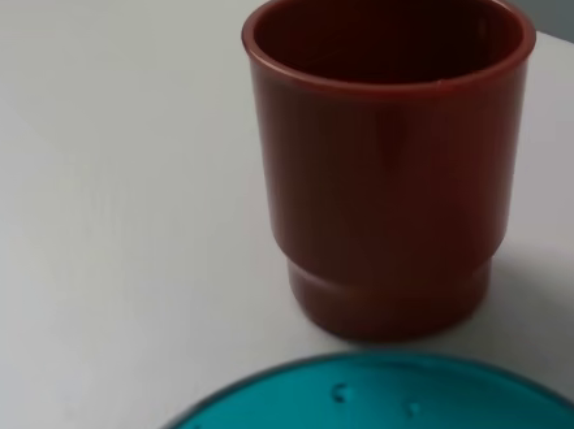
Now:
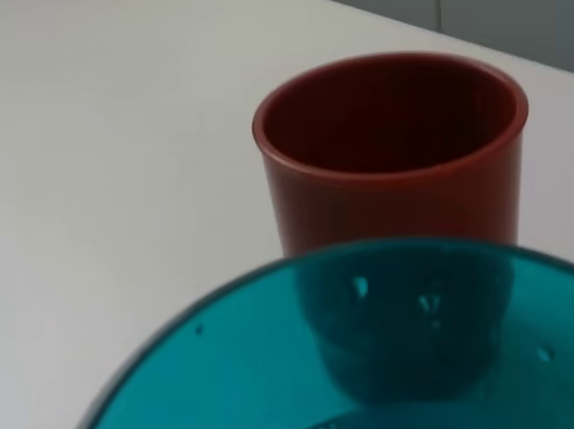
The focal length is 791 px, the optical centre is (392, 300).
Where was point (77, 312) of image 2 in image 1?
[40, 235]
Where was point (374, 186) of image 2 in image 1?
[371, 95]
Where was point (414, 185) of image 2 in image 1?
[414, 97]
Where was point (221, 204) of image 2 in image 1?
[201, 139]
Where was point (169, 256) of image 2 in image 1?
[143, 186]
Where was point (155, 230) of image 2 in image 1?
[129, 160]
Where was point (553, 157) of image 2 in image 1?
[550, 116]
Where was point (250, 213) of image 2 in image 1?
[231, 150]
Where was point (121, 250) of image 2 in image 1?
[92, 176]
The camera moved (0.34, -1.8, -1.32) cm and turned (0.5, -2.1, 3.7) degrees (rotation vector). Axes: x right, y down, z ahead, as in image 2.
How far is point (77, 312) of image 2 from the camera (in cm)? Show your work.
Match in image 1: (40, 235)
Lens distortion: small
Without the rotation = (40, 235) rotated by (-0.5, 2.1, -3.7) degrees = (71, 264)
Disparity in y = 264 - 312 = -48 px
Pixels from centre = 264 - 300 = -36 px
Depth = (focal length * move down - pixels from centre * move ahead) / disparity = (791 * (-1.8) - (-36) * (-1.32)) / (-48) = (-1423.8 - 47.52) / (-48) = -1471.32 / (-48) = 30.7 cm
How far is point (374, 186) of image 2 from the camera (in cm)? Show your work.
Match in image 1: (371, 95)
Lens distortion: small
Without the rotation = (371, 95) rotated by (-0.5, 2.1, -3.7) degrees = (387, 103)
Disparity in y = 103 - 186 = -83 px
Pixels from centre = 103 - 300 = -197 px
Depth = (focal length * move down - pixels from centre * move ahead) / disparity = (791 * (-1.8) - (-197) * (-1.32)) / (-83) = (-1423.8 - 260.04) / (-83) = -1683.84 / (-83) = 20.3 cm
